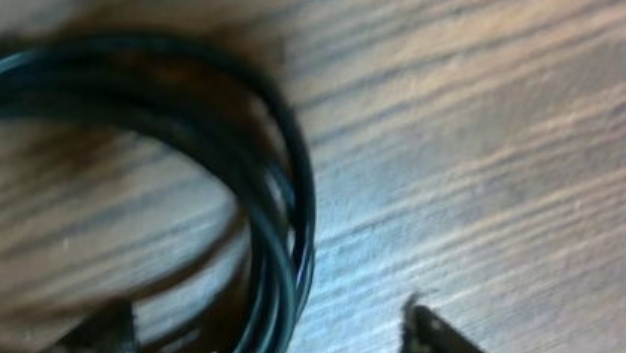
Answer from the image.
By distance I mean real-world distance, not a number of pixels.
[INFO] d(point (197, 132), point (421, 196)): 6.3 cm.
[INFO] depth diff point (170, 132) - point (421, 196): -2.9 cm.
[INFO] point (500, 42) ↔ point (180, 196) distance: 8.8 cm.
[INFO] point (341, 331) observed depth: 14.5 cm.
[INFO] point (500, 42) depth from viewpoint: 12.3 cm.
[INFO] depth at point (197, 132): 10.8 cm.
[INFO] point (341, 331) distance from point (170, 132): 7.8 cm.
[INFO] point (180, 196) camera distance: 11.8 cm.
